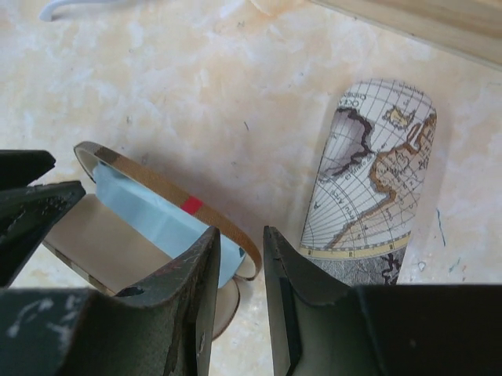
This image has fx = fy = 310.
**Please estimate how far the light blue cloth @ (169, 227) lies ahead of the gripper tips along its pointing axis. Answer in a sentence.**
Counting only the direction the gripper points, the light blue cloth @ (169, 227) is ahead of the jaw tips by 0.047 m.

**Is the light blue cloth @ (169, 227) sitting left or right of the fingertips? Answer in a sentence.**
With the gripper as reference, the light blue cloth @ (169, 227) sits to the left.

